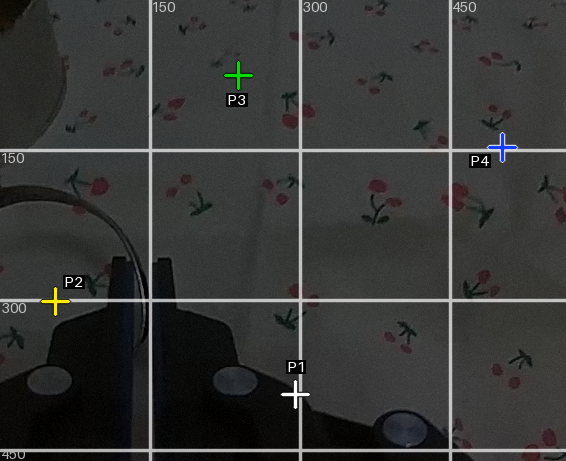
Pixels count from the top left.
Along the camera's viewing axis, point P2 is fifteen centimetres out.
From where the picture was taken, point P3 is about twenty centimetres away.
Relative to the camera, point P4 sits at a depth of eighteen centimetres.
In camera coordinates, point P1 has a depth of eight centimetres.
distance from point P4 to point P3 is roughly ten centimetres
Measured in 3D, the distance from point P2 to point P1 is nine centimetres.
